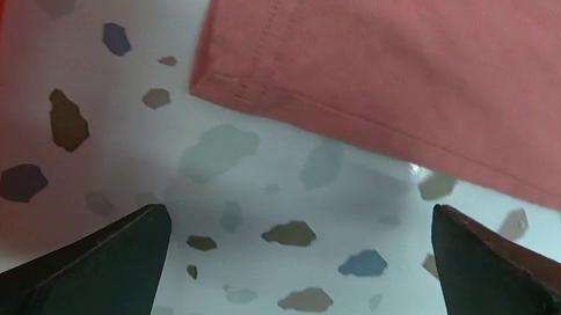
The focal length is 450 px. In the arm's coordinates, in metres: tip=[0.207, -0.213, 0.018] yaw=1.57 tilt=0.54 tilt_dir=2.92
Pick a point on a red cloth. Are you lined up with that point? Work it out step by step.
Red cloth: pixel (471, 22)
Going straight down, the gripper lands at: (294, 201)
Gap right in the picture ≈ 0.058 m
Gap up in the picture ≈ 0.061 m
Picture right, in the arm's axes = (cos(yaw), sin(yaw)) = (cos(1.57), sin(1.57)) = (0.001, 1.000)
Picture up, in the arm's axes = (-sin(yaw), cos(yaw)) = (-1.000, 0.001)
Move = gap right × picture right + gap up × picture up = 0.058 × (0.001, 1.000) + 0.061 × (-1.000, 0.001) = (-0.061, 0.058) m
Goal = tip + move = (0.207, -0.213) + (-0.061, 0.058) = (0.146, -0.155) m
Distance to move = √((-0.061)² + 0.058²) = 0.084 m
Lined up (within 0.02 m)? 0.084 ≥ 0.02, so no
